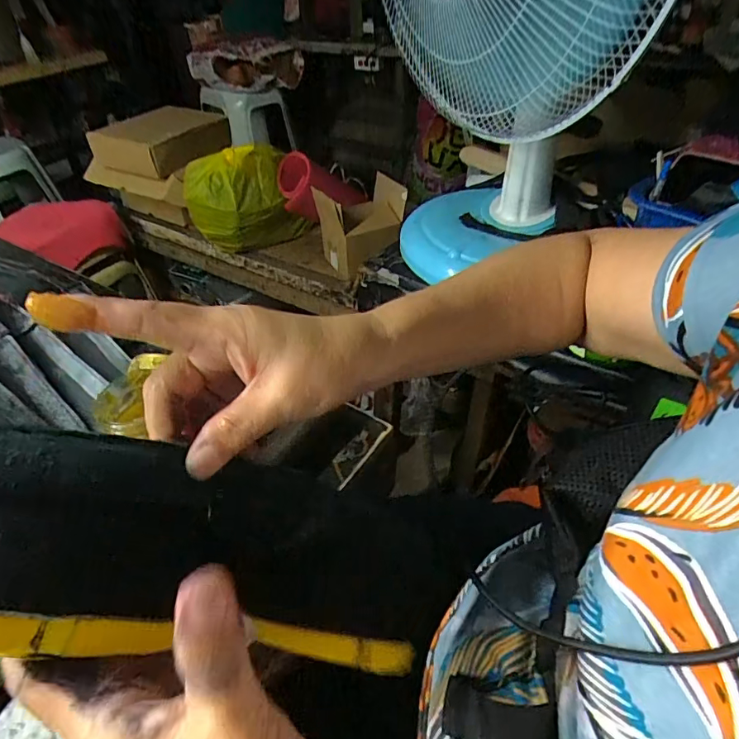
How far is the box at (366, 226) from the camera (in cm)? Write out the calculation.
Opposite edges: (379, 172), (345, 280)
True size ≈ 24.2 cm
Apparent size = √((379 - 345)² + (280 - 172)²) = 113 px
Focal length ≈ 480 px
Distance from the camera = focal length · true size / apparent size = 480 · 24.2 / 113 = 102.8 cm
